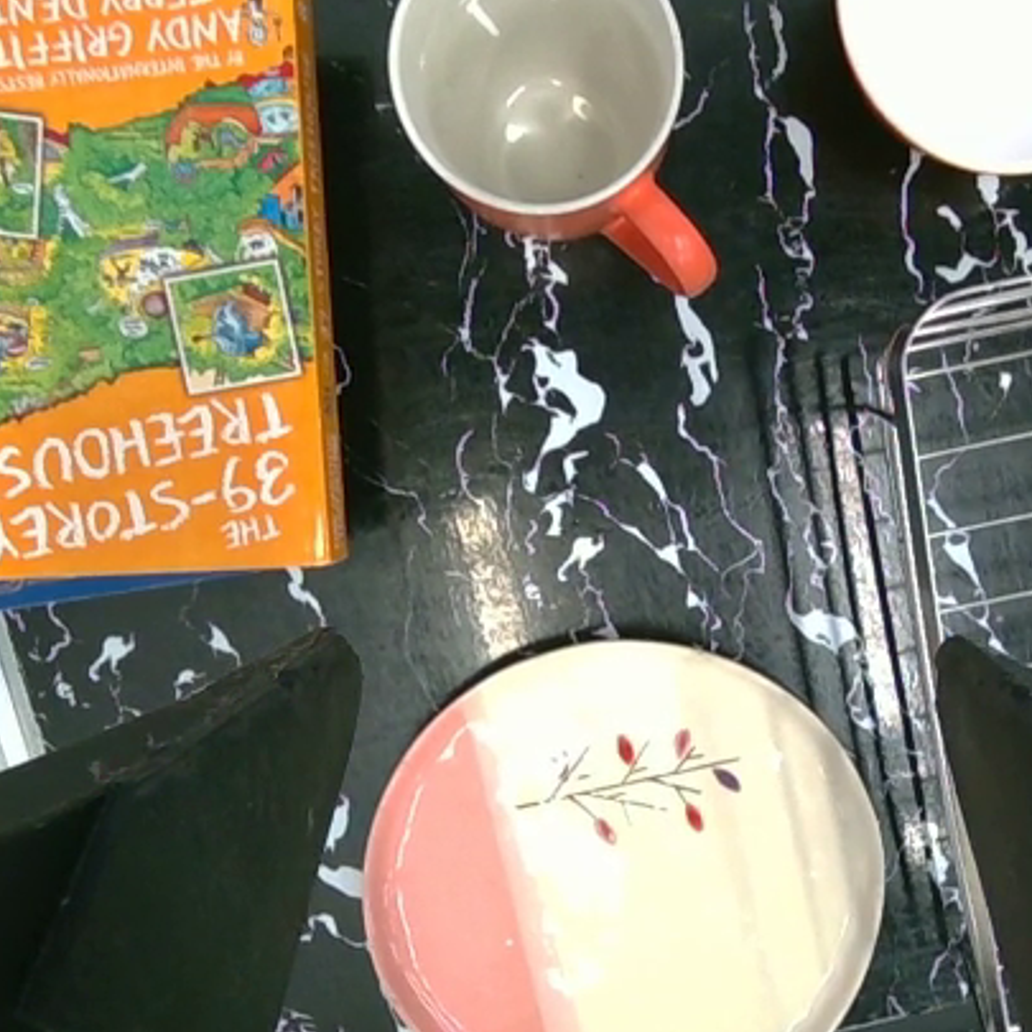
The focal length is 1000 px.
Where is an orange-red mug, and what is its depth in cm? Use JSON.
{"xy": [533, 39], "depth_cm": 33.1}
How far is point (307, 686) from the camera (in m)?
0.12
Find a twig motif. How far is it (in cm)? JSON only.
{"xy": [623, 796], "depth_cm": 39.9}
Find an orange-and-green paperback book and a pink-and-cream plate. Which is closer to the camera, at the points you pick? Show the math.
Orange-and-green paperback book: pixel (103, 115), depth ≈ 31.5 cm
Pink-and-cream plate: pixel (628, 880), depth ≈ 40.3 cm
Compare the depths: 31.5 < 40.3
Closer to the camera: orange-and-green paperback book
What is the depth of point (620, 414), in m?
0.39
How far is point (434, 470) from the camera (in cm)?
38.9
